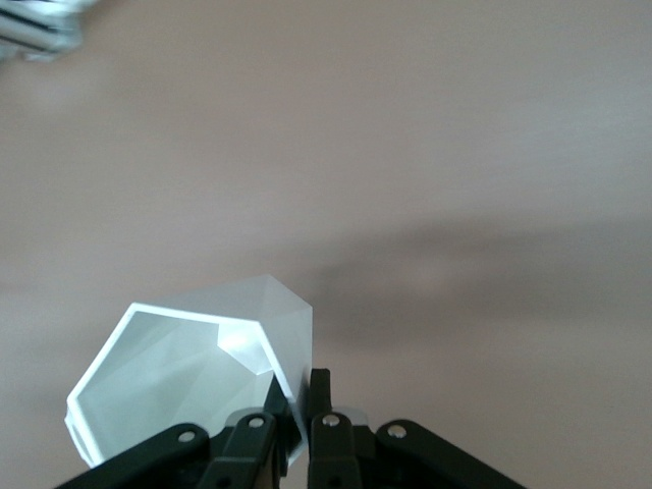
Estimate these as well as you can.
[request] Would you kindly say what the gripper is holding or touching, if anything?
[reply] The gripper appears to be holding a whitish, translucent faceted object by its edge.
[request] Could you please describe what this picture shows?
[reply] A black robotic gripper is at the edge of a pale, translucent faceted container, above a blurry, plain beige-grey surface with a shiny object in the top left corner.
[request] Between the white faceted cup at column 195, row 378 and point column 483, row 24, what's closest to the camera?
[reply] the white faceted cup at column 195, row 378
[request] Point column 140, row 101: how much farther than point column 378, row 70? Give it in cm. A rough figure will do. Spell it out.
[reply] twelve centimetres
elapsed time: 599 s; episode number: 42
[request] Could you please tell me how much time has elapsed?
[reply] The elapsed time is 599 seconds.
[request] In this image, which is closer: point column 152, row 137 or point column 487, row 280?
[reply] point column 487, row 280
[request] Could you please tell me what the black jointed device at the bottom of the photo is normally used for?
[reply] Gripping and picking up objects
[request] Which is the far one, point column 84, row 453 or point column 95, row 130?
[reply] point column 95, row 130
